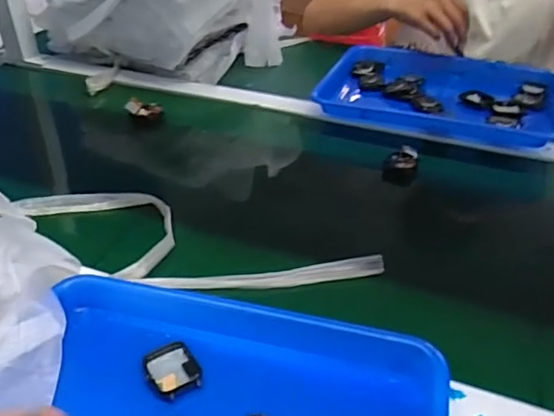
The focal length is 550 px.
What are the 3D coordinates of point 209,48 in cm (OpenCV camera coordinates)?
(-11.3, -26.7, 92.3)

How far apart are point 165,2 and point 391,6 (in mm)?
356

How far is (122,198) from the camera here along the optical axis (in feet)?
2.01

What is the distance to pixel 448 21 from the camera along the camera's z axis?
2.760 ft

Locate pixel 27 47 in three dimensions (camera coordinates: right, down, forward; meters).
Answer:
(-0.418, -0.268, 0.917)

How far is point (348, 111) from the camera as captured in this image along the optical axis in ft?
2.49

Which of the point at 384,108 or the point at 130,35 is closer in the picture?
the point at 384,108

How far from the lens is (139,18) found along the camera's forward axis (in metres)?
0.84

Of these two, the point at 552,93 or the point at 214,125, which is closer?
the point at 552,93

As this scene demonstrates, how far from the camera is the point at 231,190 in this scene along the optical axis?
1.04 metres

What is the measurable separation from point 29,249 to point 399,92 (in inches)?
21.74

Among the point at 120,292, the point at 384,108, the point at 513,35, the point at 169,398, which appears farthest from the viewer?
the point at 513,35

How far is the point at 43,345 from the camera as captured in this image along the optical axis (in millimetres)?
417

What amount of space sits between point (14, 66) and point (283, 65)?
0.46m

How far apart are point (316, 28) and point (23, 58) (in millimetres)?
524

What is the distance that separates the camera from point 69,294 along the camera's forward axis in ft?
1.53

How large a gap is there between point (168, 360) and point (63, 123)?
74.2cm

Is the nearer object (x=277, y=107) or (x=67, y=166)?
(x=277, y=107)

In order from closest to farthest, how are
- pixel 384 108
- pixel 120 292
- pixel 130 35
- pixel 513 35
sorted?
pixel 120 292 → pixel 384 108 → pixel 130 35 → pixel 513 35

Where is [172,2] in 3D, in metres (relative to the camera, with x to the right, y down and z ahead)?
(-0.153, -0.301, 0.807)

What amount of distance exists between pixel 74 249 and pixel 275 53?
61.3 cm

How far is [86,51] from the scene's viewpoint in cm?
91.5

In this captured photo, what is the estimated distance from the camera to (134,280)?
0.49m
